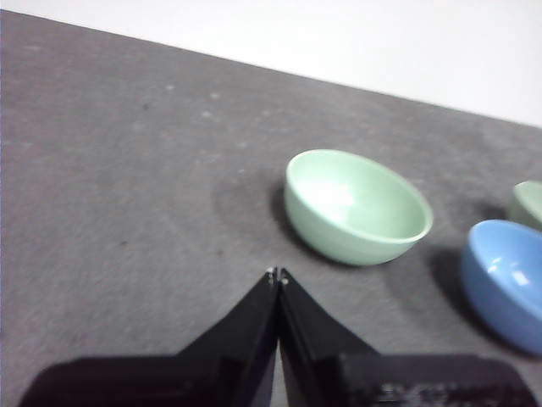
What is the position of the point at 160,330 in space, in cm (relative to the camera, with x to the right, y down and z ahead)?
(-7.4, 8.1, 24.6)

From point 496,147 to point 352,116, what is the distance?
31.8 centimetres

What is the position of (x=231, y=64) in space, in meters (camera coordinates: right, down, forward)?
(-0.086, -0.264, 0.726)

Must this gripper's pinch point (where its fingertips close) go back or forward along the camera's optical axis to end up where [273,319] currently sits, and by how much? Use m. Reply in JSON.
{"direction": "back", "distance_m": 0.023}

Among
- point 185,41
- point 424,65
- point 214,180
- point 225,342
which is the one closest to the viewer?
point 225,342

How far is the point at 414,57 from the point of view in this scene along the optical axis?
81.9 cm

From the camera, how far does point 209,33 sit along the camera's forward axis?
27.74 inches

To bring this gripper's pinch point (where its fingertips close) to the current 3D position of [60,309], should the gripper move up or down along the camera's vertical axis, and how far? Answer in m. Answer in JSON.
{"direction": "down", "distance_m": 0.038}

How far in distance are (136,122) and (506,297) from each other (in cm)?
40.8

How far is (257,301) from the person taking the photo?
0.343ft

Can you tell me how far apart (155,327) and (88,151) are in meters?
0.213

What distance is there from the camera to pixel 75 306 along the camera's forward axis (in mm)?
242

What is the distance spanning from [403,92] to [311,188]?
0.587 meters

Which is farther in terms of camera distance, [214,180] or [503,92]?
[503,92]

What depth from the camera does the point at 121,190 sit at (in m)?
0.343

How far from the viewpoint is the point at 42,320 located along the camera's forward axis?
229 mm

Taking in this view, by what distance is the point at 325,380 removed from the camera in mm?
64

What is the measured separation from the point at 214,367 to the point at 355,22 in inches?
31.68

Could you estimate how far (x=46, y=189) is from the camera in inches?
12.49

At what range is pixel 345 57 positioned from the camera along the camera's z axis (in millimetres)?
789

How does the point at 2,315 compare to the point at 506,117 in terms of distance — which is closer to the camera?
the point at 2,315

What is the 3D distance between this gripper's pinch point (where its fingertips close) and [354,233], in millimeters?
174

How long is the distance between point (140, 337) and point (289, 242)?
0.158 meters

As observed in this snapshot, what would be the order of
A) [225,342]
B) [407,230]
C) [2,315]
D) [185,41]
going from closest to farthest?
[225,342] < [2,315] < [407,230] < [185,41]

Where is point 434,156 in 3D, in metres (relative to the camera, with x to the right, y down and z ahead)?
(0.260, -0.079, 0.641)

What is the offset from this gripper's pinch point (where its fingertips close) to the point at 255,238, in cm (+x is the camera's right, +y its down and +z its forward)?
(-2.0, 0.4, 21.1)
